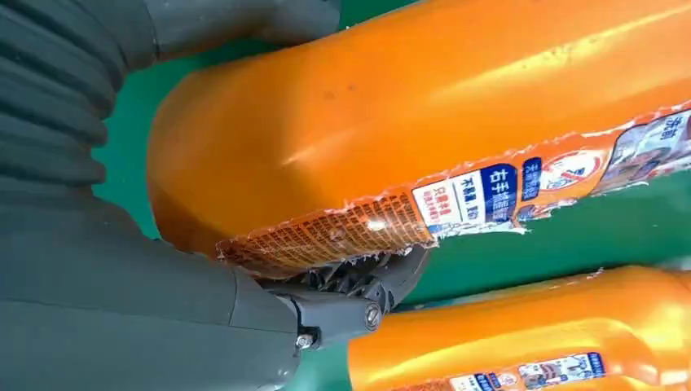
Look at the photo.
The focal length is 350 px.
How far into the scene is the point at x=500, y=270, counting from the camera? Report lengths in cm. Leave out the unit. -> 20.0
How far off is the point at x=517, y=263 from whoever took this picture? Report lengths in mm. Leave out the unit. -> 194
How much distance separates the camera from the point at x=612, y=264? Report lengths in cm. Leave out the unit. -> 19.1
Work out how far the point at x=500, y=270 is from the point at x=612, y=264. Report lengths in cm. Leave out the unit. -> 5.9
